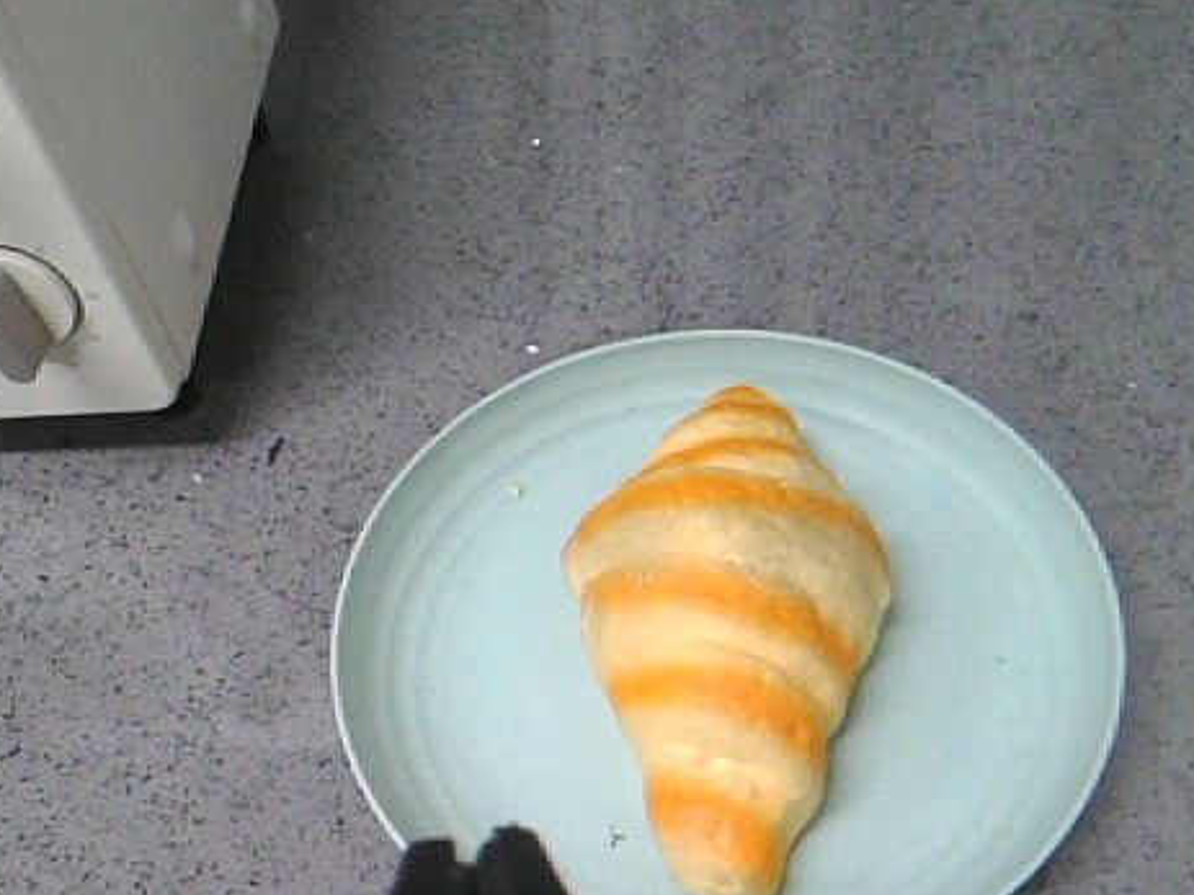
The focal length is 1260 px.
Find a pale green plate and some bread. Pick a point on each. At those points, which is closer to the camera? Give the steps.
Pale green plate: pixel (480, 664), depth ≈ 35.7 cm
Bread: pixel (733, 628), depth ≈ 30.3 cm
Compare the depths: 30.3 < 35.7
Closer: bread
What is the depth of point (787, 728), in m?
0.297
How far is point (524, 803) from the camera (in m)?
0.331
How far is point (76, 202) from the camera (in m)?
0.334
